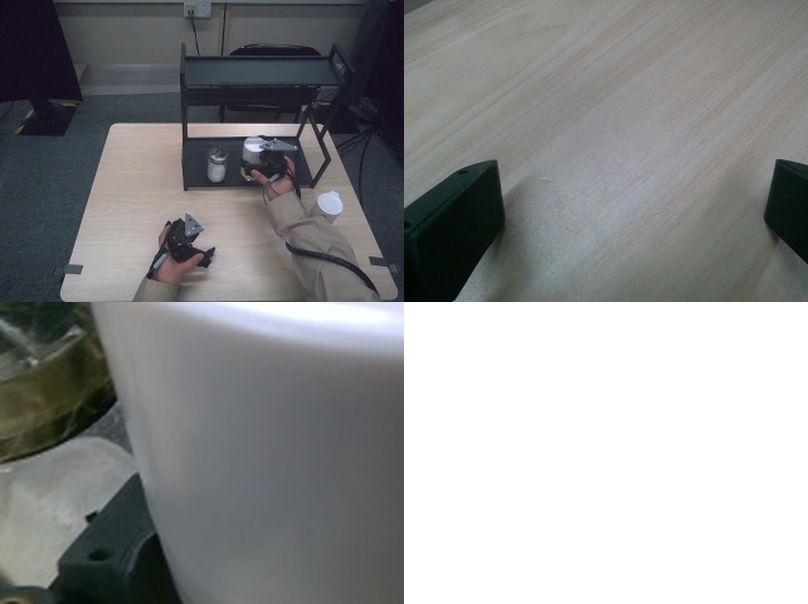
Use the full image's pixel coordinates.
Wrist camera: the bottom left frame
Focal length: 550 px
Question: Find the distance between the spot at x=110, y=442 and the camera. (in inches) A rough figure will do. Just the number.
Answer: 4

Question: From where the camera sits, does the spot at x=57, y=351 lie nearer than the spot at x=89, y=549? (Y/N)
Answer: N

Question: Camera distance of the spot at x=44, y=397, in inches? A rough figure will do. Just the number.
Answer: 4

